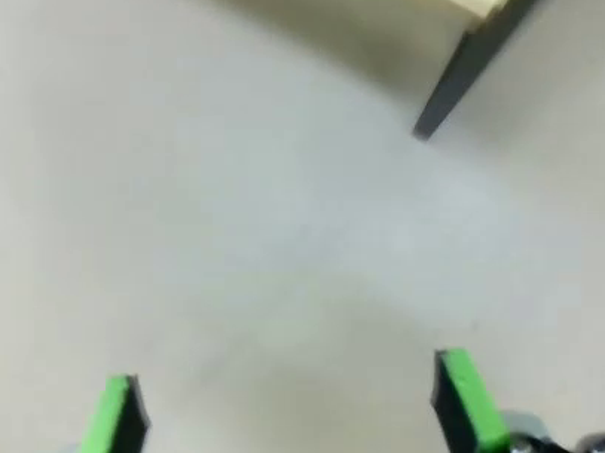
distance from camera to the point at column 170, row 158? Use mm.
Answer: 353 mm
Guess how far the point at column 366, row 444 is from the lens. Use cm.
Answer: 32.0 cm
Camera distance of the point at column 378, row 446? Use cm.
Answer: 31.8 cm
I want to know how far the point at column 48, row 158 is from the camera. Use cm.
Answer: 37.0 cm
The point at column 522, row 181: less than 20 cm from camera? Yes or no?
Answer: no
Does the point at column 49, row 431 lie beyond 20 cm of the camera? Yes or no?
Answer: yes
